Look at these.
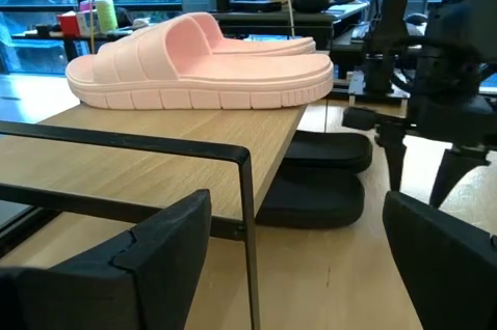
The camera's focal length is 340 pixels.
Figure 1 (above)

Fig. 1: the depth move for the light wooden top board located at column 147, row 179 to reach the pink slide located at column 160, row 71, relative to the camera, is farther
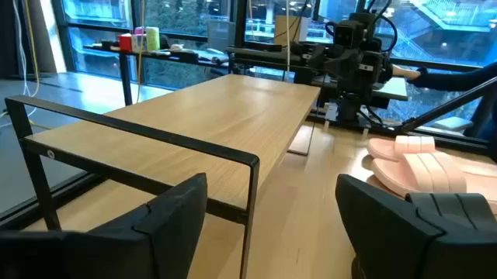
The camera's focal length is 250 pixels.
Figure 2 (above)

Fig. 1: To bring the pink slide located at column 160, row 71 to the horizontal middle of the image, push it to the right.
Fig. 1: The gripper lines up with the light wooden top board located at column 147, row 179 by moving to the left.
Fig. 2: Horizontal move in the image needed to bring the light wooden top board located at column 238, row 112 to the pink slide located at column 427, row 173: right.
